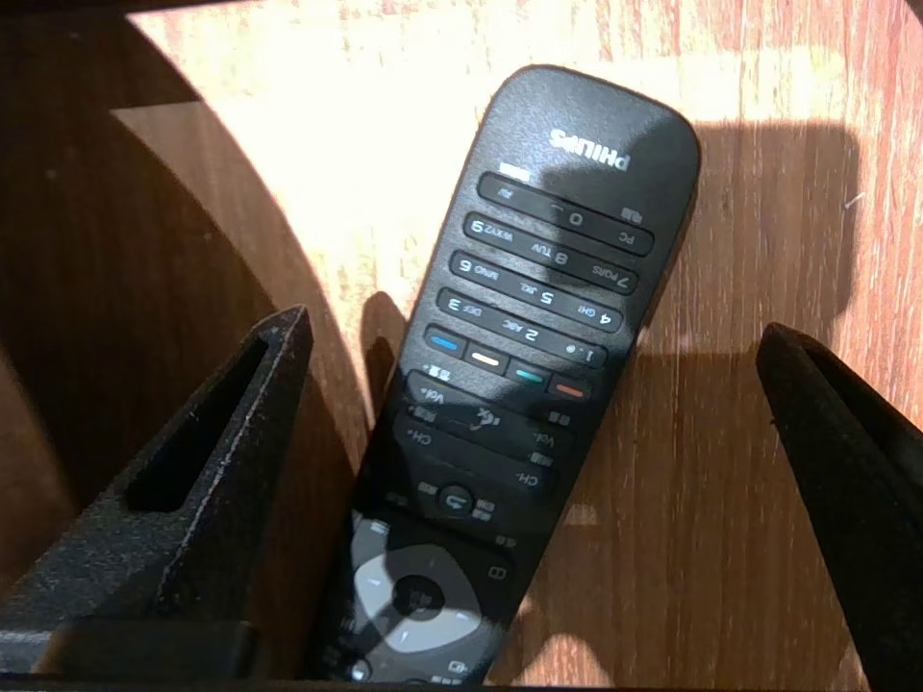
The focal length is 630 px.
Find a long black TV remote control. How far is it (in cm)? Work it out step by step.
Location: (574, 198)
Edge pixels: (399, 357), (595, 431)
Apparent size = sqrt((595 - 399)^2 + (431 - 357)^2) = 210 px
Actual size ≈ 5.3 cm
Distance = focal length * actual size / apparent size = 630 * 5.3 / 210 = 15.9 cm
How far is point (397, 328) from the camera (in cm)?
17.3
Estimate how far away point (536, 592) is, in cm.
18.6
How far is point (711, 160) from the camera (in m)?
0.15
